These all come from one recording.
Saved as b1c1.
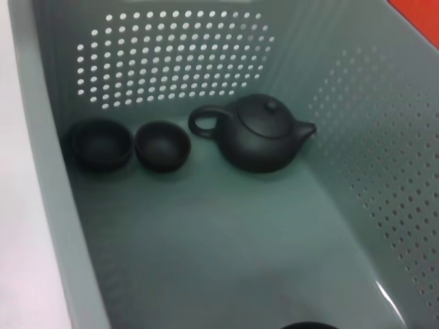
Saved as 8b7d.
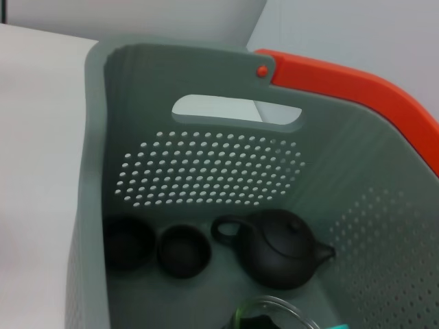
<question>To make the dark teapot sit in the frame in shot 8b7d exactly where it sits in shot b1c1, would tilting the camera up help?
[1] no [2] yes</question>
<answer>1</answer>
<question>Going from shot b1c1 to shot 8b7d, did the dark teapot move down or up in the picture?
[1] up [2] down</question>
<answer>2</answer>
